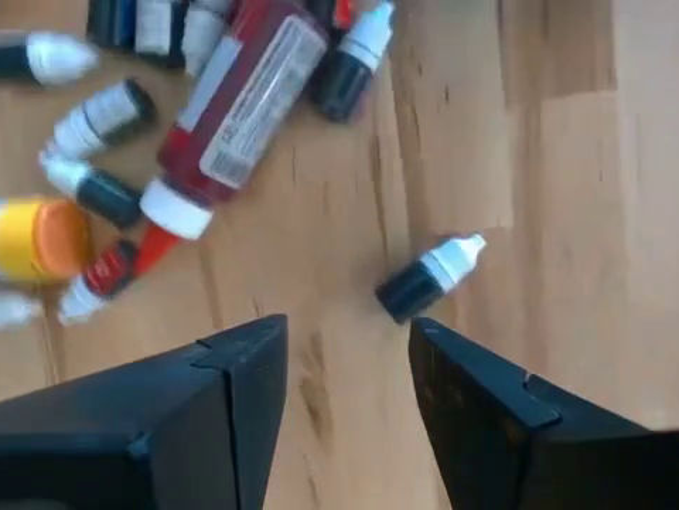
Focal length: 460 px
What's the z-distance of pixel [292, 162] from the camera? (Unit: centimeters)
19.8 centimeters
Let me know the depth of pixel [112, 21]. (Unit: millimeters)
179 millimeters
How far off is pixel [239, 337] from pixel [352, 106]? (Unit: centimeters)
12.1 centimeters
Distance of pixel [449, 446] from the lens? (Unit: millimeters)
85 millimeters
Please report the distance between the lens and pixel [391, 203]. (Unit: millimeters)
199 millimeters
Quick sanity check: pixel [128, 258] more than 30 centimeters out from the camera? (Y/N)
N
